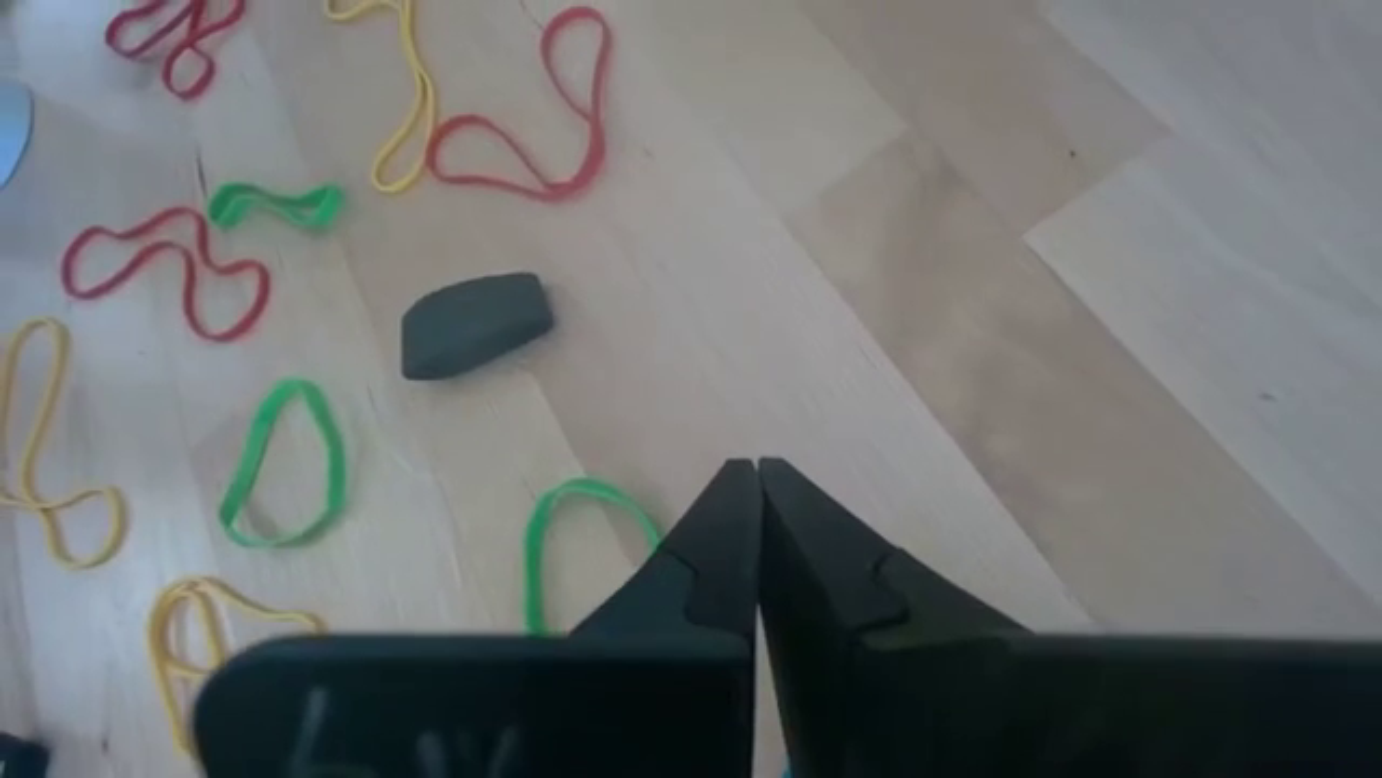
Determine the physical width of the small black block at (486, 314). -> 26 millimeters
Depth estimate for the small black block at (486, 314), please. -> 223 millimeters
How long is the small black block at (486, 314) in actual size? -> 49 millimeters
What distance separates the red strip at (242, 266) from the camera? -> 291 millimeters
